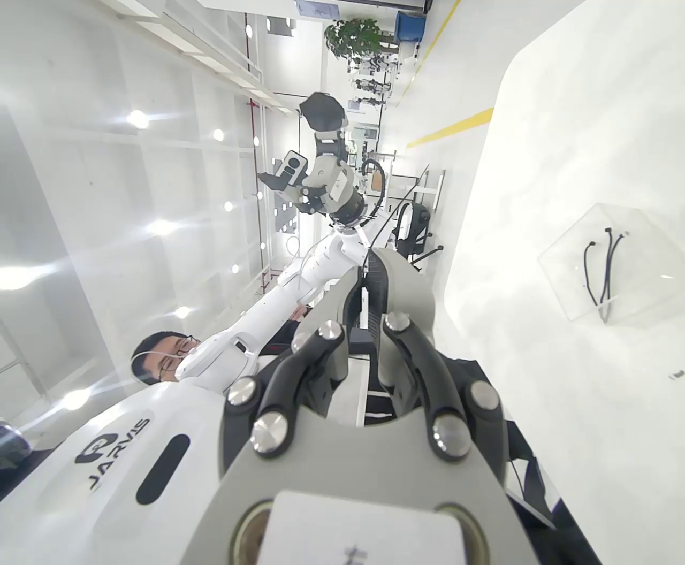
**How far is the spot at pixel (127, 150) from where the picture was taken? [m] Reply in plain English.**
The camera's distance to the spot at pixel (127, 150) comes out to 3.89 m.

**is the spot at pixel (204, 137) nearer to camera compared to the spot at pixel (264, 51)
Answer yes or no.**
Yes.

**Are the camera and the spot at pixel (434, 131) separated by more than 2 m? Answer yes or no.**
Yes.

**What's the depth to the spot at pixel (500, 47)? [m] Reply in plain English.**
The spot at pixel (500, 47) is at a depth of 1.82 m.

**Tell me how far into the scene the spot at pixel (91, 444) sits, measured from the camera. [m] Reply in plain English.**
The z-distance from the camera to the spot at pixel (91, 444) is 0.28 m.

